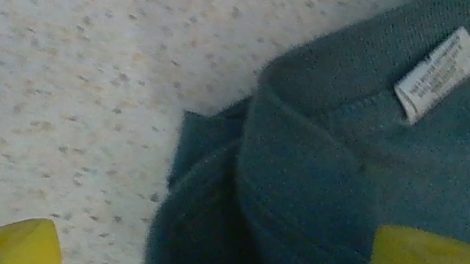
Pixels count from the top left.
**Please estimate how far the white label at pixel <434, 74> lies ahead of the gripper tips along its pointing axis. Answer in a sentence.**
The approach depth from the fingertips to the white label at pixel <434, 74> is about 2.4 inches.

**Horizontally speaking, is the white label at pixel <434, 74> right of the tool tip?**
yes

